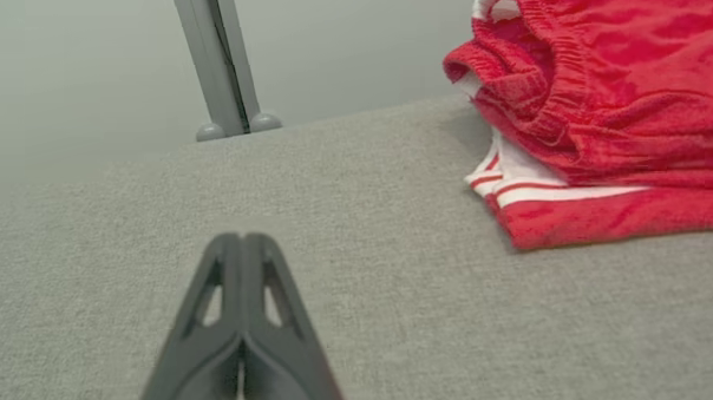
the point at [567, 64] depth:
29.3 centimeters
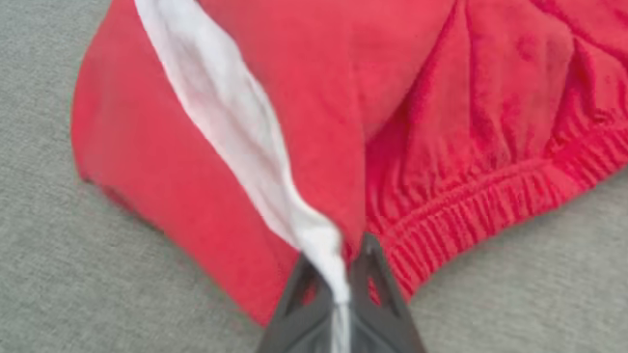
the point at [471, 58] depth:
14.8 centimeters
